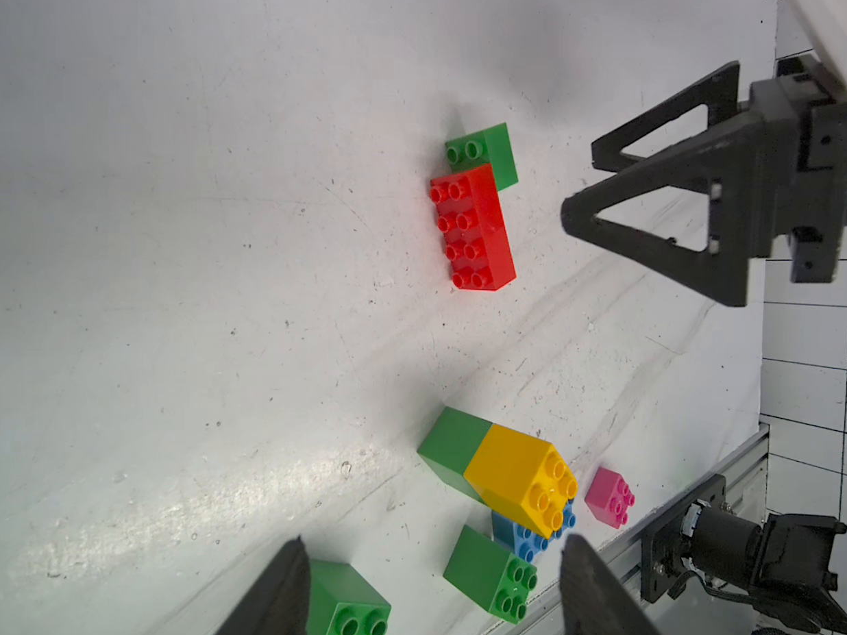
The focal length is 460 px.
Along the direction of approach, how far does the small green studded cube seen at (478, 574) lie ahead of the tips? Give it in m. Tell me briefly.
I'd say 0.109 m.

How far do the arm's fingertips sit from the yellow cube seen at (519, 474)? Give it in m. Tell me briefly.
Around 0.135 m to the yellow cube seen at (519, 474).

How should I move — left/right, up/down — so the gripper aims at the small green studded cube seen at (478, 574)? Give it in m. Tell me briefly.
Move 0.036 m to the right and 0.169 m down.

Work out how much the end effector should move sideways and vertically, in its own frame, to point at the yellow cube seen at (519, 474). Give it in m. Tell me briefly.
It's 0.049 m to the right and 0.081 m down.

